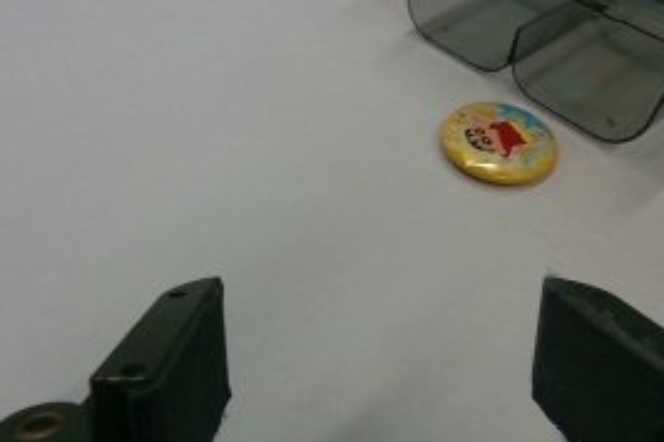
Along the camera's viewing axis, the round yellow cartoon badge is 199 mm out.
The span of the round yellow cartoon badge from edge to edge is 42 mm.
